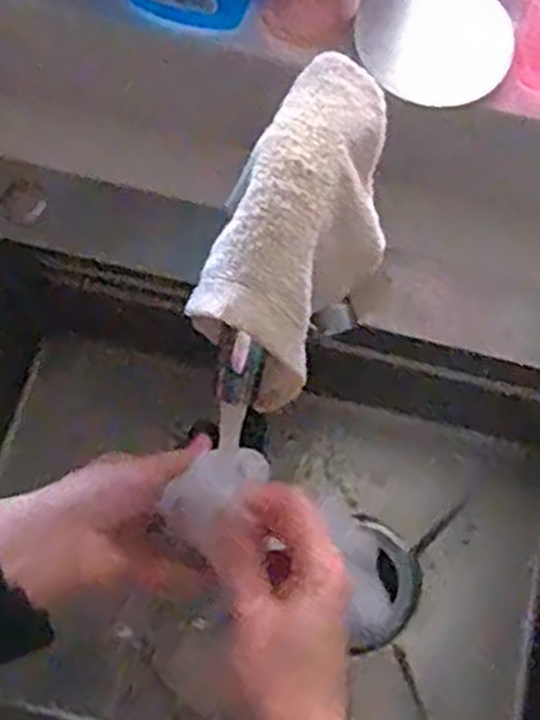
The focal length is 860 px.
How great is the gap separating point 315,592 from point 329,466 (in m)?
0.40

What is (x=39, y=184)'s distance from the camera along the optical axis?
2.391ft

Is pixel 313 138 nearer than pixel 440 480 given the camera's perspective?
Yes

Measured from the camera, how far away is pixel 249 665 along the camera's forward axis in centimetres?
44.8

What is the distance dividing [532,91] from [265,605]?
38.6cm

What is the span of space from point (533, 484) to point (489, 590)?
10.7cm

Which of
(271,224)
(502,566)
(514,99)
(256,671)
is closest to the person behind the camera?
(271,224)

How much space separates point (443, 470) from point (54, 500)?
466 millimetres

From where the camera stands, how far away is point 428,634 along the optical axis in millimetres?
835

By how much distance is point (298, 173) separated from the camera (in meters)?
0.36

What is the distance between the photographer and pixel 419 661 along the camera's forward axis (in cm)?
83.0

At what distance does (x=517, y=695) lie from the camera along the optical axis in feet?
2.59

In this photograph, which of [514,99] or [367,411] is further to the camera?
[367,411]

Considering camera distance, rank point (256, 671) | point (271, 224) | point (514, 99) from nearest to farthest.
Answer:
point (271, 224) → point (256, 671) → point (514, 99)

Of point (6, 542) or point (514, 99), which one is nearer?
point (6, 542)

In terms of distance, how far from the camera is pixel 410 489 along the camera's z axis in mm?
852

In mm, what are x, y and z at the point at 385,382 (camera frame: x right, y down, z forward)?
(114, 21, 845)

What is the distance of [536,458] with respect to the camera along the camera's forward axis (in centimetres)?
81.4

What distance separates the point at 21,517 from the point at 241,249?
0.20m

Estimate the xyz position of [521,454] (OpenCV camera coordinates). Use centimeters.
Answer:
(24.1, 8.8, 82.1)

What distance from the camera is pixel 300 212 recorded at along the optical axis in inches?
13.94

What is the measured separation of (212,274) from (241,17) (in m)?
0.31

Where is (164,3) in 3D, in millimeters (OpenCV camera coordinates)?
(-75, -252, 587)
